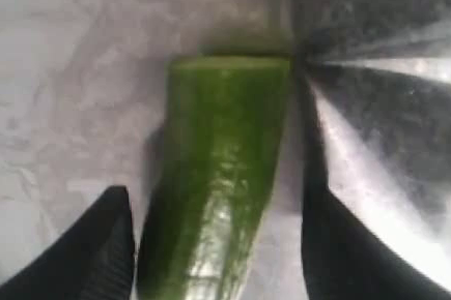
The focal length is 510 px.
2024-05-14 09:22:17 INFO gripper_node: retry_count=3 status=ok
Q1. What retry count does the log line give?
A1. 3 retries

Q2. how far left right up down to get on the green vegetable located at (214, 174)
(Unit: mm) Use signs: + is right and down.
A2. -1, -21

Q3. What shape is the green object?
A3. It is long and roughly cylindrical, with a flat end at the top.

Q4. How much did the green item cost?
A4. The photo doesn't show its price, so I can't tell.

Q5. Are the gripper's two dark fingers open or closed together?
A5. They are open, with a gap between them.

